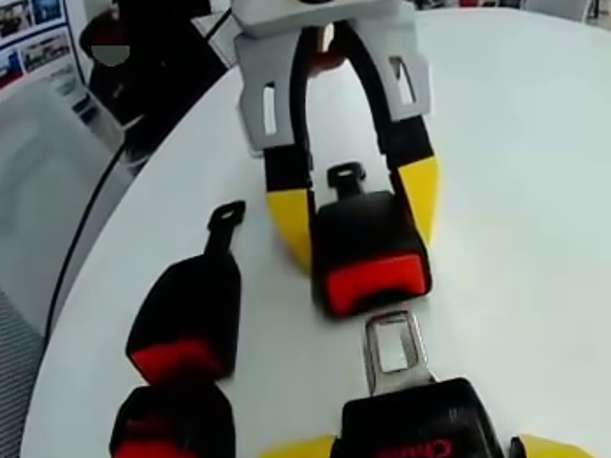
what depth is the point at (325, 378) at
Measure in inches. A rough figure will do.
6 inches from the camera.

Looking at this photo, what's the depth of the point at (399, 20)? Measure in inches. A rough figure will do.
Its depth is about 7 inches.

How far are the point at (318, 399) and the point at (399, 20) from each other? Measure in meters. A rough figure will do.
approx 0.19 meters

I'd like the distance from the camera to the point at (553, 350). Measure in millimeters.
Its depth is about 123 millimeters.

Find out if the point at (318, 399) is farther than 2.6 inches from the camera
Yes

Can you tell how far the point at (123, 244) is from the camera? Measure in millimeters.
The point at (123, 244) sits about 317 millimeters away.

